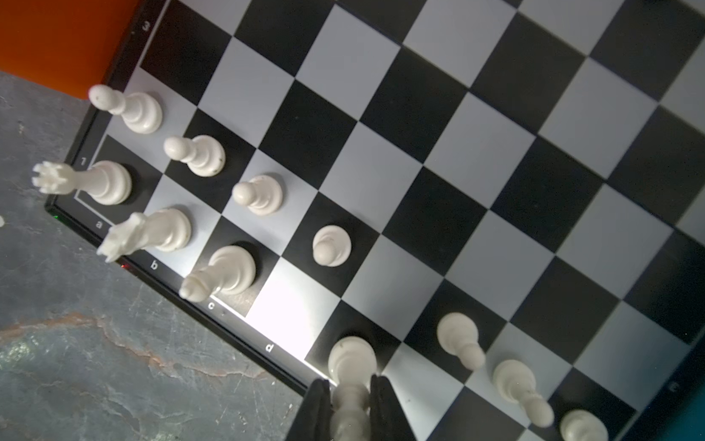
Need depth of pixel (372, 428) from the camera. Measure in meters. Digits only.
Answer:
0.076
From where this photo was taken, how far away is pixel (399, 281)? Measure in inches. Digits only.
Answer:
4.8
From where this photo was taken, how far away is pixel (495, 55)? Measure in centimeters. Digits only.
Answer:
11.5
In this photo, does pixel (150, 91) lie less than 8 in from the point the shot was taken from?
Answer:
yes
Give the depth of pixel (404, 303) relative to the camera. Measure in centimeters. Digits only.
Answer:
12.1
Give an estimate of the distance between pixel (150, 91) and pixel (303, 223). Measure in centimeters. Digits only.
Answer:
8.7
